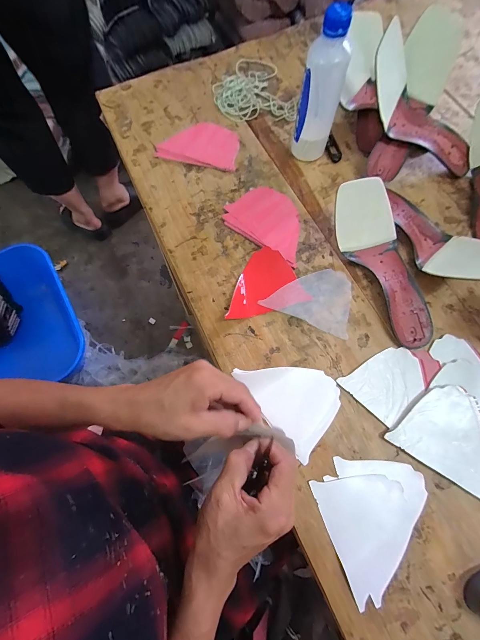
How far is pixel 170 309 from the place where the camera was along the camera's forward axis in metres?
1.139

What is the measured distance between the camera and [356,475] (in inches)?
13.09

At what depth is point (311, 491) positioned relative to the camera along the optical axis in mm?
325

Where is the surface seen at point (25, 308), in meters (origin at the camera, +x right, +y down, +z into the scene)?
(-0.854, -0.036, 1.100)

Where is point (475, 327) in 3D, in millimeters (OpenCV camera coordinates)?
(337, 14, 417)

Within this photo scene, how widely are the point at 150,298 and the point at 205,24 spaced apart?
4.264 ft

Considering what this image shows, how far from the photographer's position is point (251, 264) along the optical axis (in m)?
0.444

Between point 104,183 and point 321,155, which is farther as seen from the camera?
point 104,183

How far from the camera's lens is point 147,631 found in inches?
6.52

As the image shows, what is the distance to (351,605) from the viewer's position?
283 millimetres

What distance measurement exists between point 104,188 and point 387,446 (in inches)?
49.72

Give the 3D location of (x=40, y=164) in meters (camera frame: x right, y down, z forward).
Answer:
(-0.658, -0.502, 0.960)

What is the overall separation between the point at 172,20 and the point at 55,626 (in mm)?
2105

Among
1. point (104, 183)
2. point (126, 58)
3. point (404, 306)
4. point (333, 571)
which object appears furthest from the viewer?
point (126, 58)

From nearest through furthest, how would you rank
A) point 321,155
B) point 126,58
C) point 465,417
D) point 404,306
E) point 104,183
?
point 465,417, point 404,306, point 321,155, point 104,183, point 126,58

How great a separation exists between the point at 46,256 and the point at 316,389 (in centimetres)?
113.1

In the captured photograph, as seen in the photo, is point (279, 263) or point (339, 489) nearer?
point (339, 489)

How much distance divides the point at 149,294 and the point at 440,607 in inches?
44.90

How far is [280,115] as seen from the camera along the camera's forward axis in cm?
57.3

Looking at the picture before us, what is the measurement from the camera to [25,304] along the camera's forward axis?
43.24 inches

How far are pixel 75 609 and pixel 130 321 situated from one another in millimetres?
1057

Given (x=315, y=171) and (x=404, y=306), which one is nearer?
(x=404, y=306)

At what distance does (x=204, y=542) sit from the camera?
211mm
